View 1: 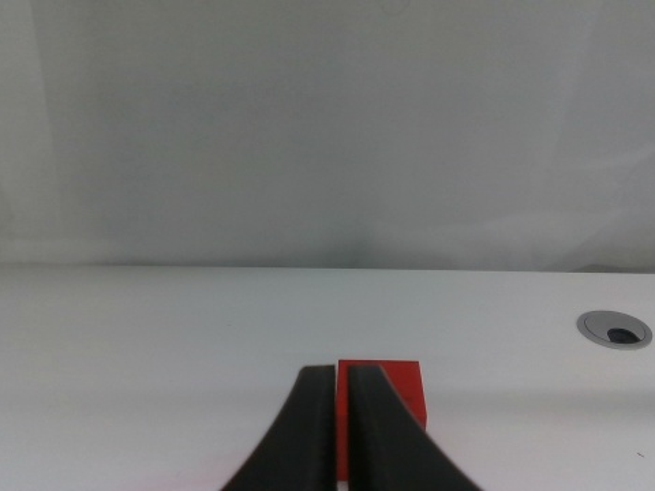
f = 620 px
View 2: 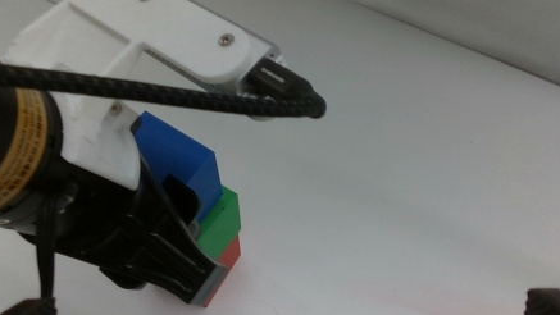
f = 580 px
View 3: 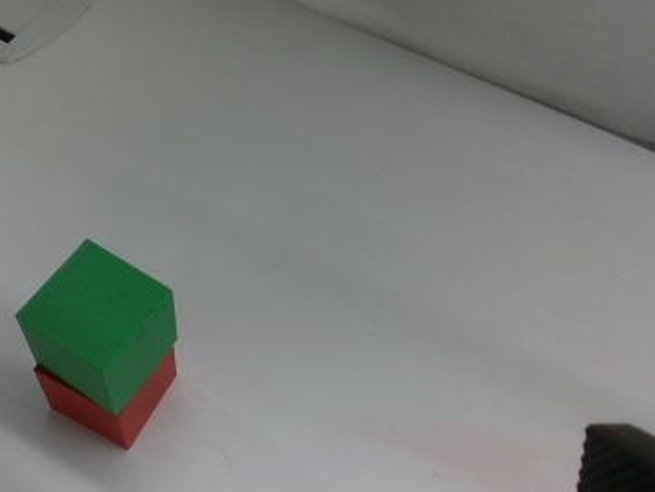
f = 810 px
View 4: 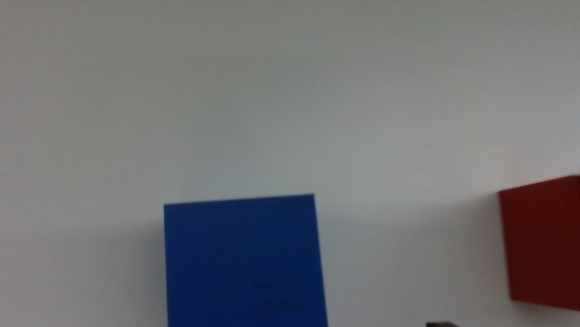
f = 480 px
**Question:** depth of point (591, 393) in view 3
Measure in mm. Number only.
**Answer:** 483

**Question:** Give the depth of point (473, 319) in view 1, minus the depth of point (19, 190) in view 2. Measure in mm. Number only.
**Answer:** 335

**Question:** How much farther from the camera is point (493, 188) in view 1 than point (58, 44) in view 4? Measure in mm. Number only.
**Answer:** 397

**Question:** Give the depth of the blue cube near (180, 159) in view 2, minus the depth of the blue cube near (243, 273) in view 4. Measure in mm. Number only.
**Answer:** 180

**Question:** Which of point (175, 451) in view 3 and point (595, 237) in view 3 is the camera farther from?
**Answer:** point (595, 237) in view 3

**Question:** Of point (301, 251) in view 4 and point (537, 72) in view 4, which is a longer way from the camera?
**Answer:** point (537, 72) in view 4

